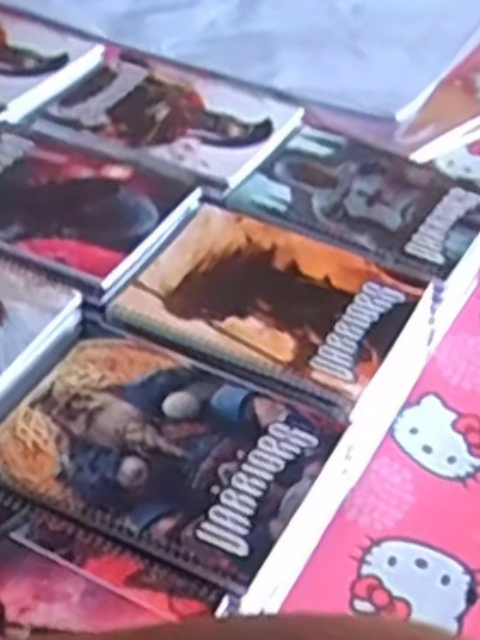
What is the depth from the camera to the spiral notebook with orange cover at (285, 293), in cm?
76.7
